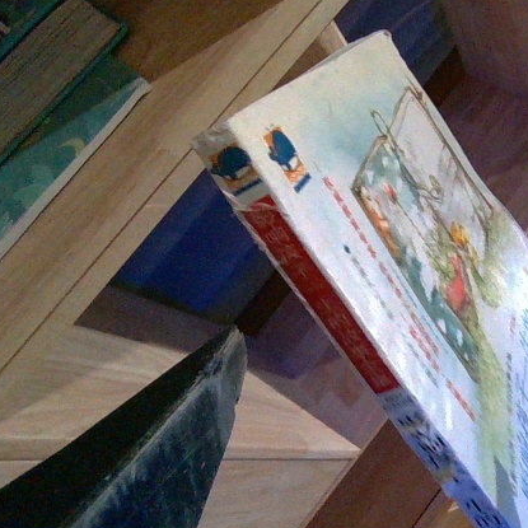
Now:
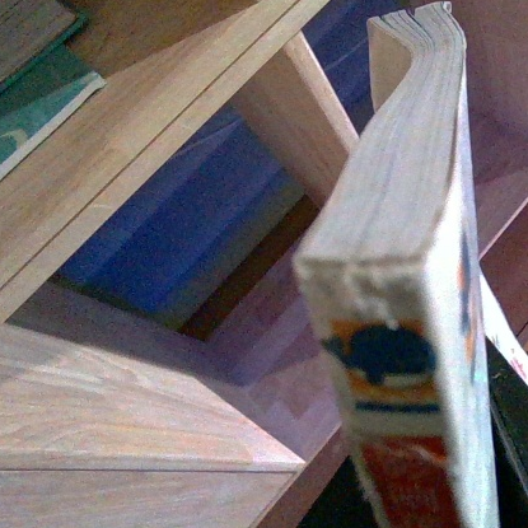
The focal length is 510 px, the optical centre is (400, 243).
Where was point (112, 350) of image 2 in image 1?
[171, 347]
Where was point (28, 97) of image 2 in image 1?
[82, 107]
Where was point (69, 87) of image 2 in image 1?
[118, 94]
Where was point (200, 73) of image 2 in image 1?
[240, 69]
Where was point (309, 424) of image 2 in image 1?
[361, 413]
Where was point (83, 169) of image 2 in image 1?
[137, 171]
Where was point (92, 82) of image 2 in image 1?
[139, 87]
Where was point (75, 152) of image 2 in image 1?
[129, 155]
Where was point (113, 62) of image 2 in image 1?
[157, 67]
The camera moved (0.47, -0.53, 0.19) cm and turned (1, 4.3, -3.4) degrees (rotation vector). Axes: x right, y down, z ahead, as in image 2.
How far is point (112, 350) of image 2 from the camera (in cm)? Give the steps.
Match in image 1: (171, 347)
Lens distortion: small
With the camera's turn undone = (171, 347) rotated by (-1, -4.3, 3.4) degrees = (116, 345)
Disparity in y = 345 − 350 = -5 px, too small to triangulate
Depth by eye ≈ 60.0 cm
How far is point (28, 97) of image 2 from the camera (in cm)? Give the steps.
Match in image 1: (82, 107)
Lens distortion: small
With the camera's turn undone = (82, 107) rotated by (-1, -4.3, 3.4) degrees = (37, 89)
Disparity in x = 37 − 28 = 9 px, too small to triangulate
Depth by eye ≈ 30.7 cm
